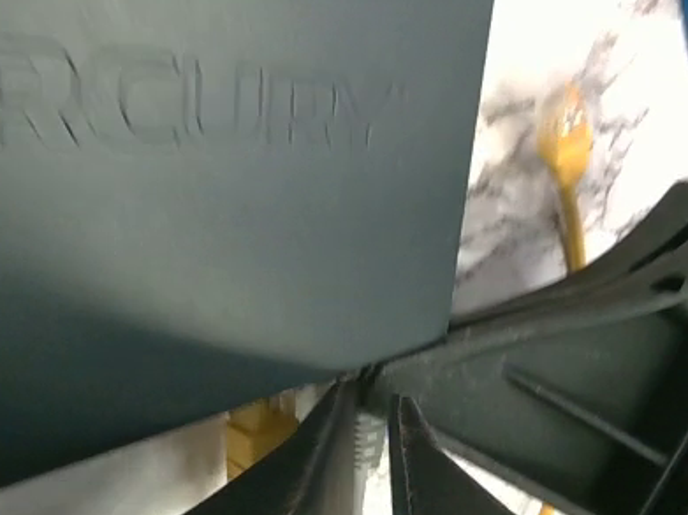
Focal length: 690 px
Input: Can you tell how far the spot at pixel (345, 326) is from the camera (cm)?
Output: 14 cm
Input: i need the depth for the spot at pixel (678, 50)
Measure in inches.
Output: 11 in
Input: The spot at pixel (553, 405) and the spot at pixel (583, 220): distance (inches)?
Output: 4 in
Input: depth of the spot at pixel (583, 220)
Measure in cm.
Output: 26 cm
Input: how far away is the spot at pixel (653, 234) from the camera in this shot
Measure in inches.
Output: 8 in
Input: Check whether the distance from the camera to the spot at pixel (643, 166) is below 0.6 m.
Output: yes
